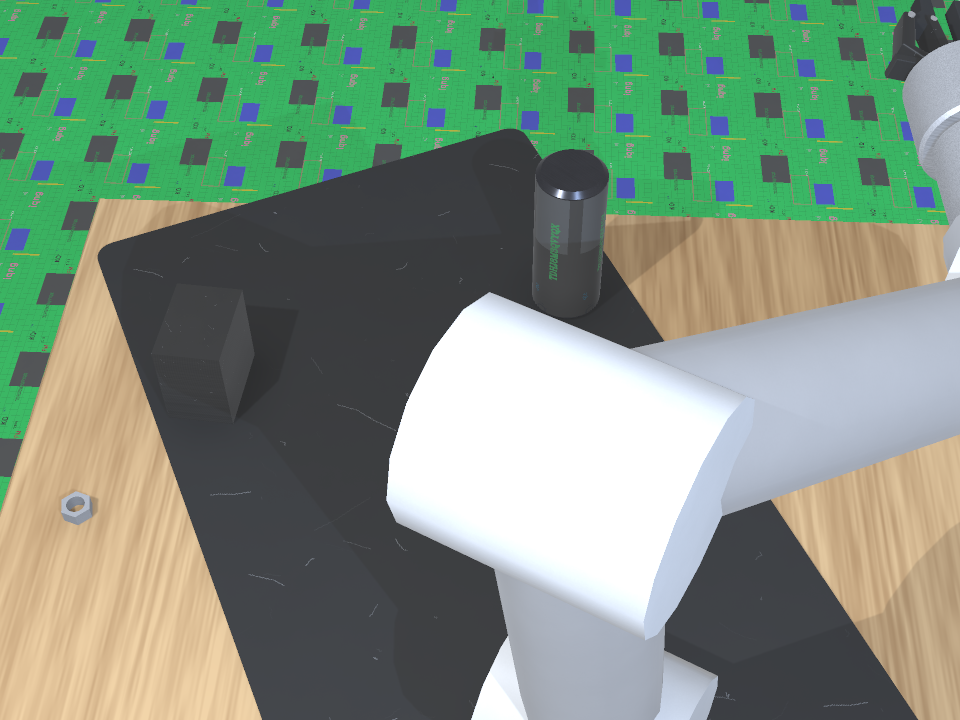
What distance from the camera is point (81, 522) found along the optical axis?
102.8 centimetres

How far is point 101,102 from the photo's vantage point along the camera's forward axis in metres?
2.647

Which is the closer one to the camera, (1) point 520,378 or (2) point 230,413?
(1) point 520,378

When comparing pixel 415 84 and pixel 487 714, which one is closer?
pixel 487 714

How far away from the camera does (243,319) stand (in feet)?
3.549

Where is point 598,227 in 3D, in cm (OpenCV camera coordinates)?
(8.7, -9.7, 107.8)

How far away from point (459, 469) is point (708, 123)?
2.163m

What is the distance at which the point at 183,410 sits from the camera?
1.077 metres

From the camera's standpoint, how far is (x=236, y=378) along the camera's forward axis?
42.46 inches

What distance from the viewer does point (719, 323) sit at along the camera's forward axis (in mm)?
1144

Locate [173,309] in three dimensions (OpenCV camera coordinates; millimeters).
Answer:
(-220, -36, 1058)

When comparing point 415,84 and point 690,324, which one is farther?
point 415,84

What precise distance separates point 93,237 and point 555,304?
0.388 meters

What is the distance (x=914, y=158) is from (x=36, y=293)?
4.869ft

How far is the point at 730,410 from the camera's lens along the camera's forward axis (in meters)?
0.515

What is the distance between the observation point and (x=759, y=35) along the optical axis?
2.756 meters

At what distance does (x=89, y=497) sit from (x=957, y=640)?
1.954ft
